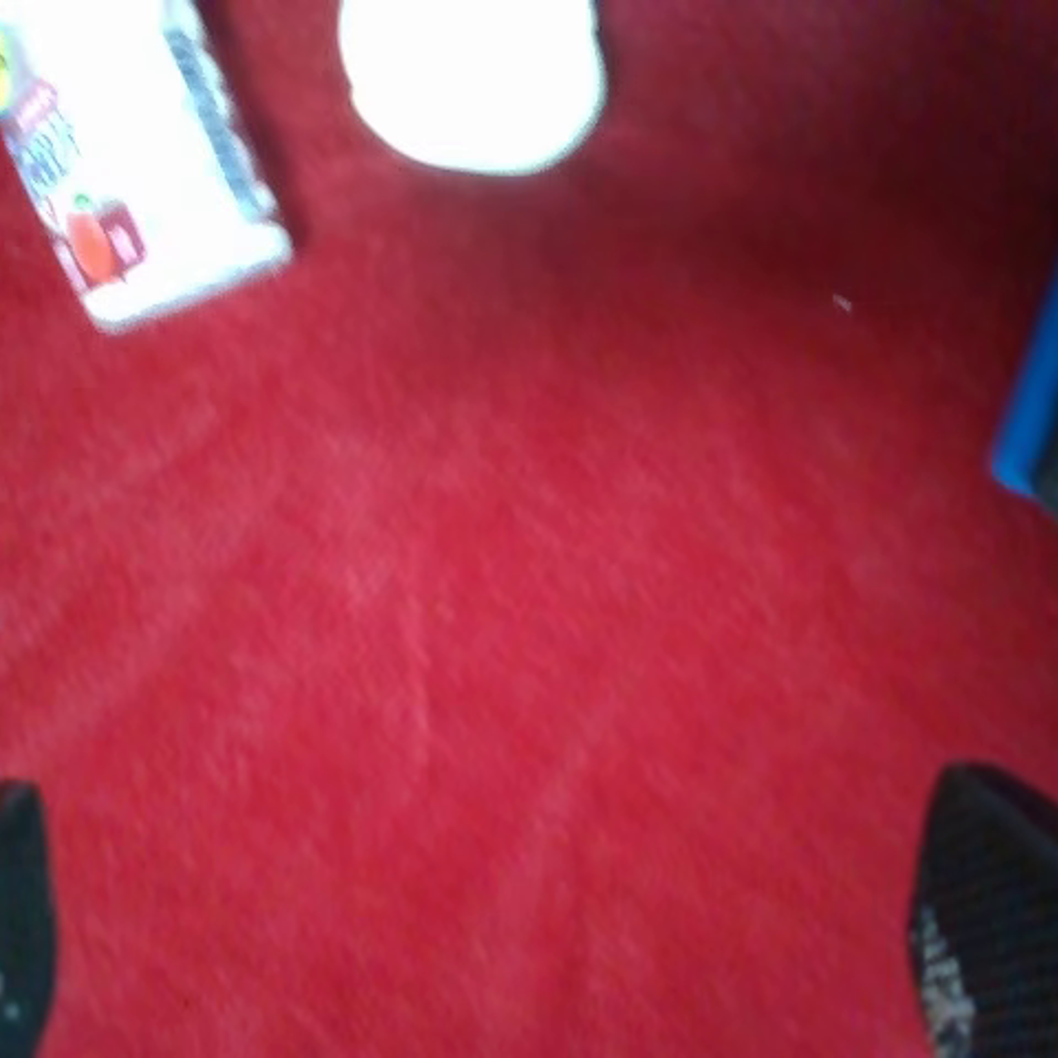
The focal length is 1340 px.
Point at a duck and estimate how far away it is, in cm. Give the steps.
Pixel: (472, 80)
Endpoints: (351, 88), (607, 88)
Apparent span = 607 - 351 = 256 px
Actual span ≈ 4.7 cm
Depth = focal length × actual span / apparent span = 1340 × 4.7 / 256 = 24.6 cm
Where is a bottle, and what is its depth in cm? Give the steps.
Pixel: (131, 155)
Endpoints: (20, 175), (226, 91)
Apparent span = √((226 - 20)² + (175 - 91)²) = 222 px
Actual span ≈ 4.0 cm
Depth = focal length × actual span / apparent span = 1340 × 4.0 / 222 = 24.1 cm
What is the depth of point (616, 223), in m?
0.274
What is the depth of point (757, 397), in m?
0.284
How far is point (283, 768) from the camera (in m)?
0.293
